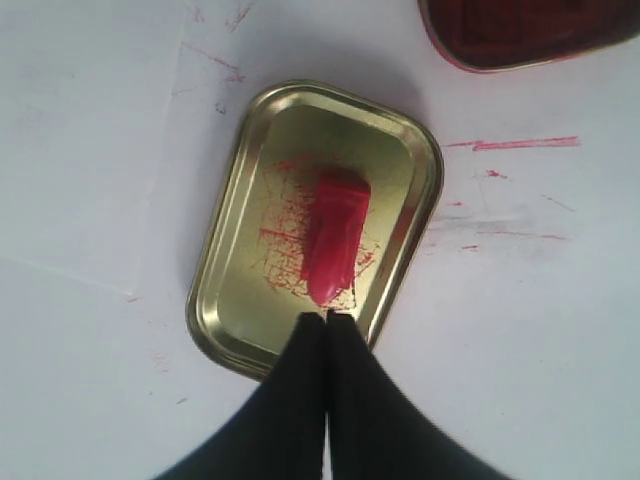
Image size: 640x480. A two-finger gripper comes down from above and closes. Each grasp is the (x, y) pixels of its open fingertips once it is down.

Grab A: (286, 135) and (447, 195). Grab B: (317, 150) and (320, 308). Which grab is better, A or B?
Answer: B

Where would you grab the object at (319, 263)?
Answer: [[289, 228], [385, 250]]

